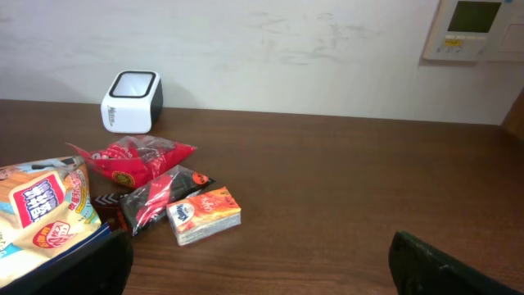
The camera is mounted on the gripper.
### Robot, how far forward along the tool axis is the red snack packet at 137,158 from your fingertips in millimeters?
250 mm.

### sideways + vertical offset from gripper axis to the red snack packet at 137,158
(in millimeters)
Left by 169 mm, down by 94 mm.

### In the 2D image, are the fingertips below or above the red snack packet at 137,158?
Below.

